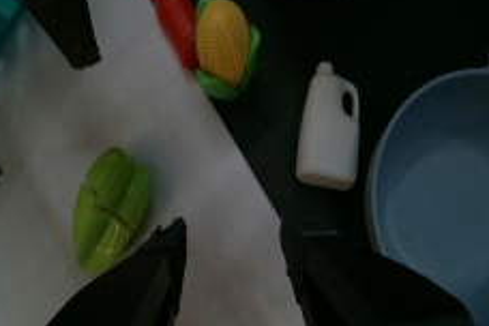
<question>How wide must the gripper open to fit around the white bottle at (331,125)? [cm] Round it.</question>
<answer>Around 4 centimetres across.</answer>
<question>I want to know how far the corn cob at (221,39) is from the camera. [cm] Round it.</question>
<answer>I'd say 22 centimetres.</answer>
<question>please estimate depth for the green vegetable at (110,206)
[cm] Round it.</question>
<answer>It's 23 centimetres away.</answer>
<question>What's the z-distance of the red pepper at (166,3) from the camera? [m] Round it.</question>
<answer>About 0.26 metres.</answer>
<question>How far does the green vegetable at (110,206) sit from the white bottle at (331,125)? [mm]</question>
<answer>Roughly 159 millimetres.</answer>
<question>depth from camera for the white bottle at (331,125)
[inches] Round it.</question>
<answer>Its depth is about 9 inches.</answer>
